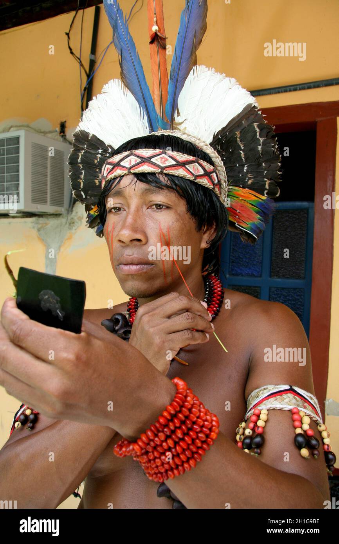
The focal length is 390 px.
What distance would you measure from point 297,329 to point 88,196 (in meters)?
1.22

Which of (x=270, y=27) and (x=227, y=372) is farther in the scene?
(x=270, y=27)

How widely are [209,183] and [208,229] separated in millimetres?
199

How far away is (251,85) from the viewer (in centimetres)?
282

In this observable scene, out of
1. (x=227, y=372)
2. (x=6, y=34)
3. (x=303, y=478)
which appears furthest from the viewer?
(x=6, y=34)

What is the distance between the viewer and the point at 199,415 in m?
0.94

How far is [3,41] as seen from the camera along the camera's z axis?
12.8 ft

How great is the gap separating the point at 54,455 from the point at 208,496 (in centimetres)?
45

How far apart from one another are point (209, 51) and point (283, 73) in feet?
2.02

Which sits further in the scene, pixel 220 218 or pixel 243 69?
pixel 243 69

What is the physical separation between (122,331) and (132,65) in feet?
4.01

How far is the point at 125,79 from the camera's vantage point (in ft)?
5.97

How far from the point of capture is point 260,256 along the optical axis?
3717 millimetres

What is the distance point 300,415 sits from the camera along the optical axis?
116cm

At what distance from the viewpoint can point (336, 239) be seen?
8.63 ft

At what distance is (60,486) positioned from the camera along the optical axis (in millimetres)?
1143

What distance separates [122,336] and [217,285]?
0.48 meters

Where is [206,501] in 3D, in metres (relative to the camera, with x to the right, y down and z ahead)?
(0.09, 0.55, 0.94)

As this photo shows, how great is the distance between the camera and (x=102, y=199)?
1646 mm

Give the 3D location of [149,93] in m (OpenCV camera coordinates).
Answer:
(-0.09, -0.81, 1.78)

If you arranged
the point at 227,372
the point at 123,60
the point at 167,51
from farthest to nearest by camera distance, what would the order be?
the point at 167,51
the point at 123,60
the point at 227,372

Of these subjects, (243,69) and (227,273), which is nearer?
(243,69)

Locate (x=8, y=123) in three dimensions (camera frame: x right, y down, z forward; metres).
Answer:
(-1.58, -1.45, 3.84)
